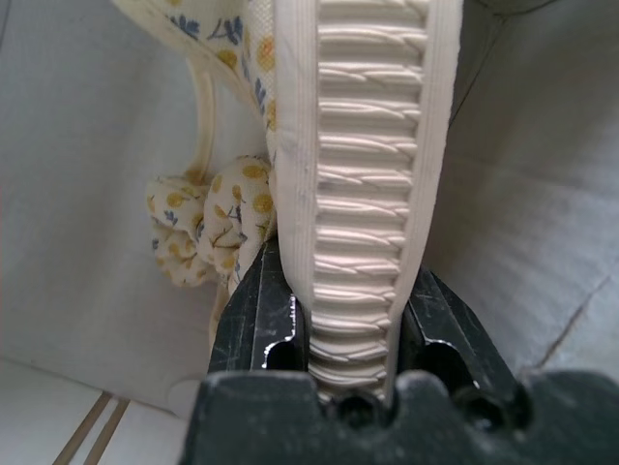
1. Is the ribbed sole at (371, 165) out past 3 cm from the camera? (yes/no)
yes
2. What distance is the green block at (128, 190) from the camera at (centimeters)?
no green block visible
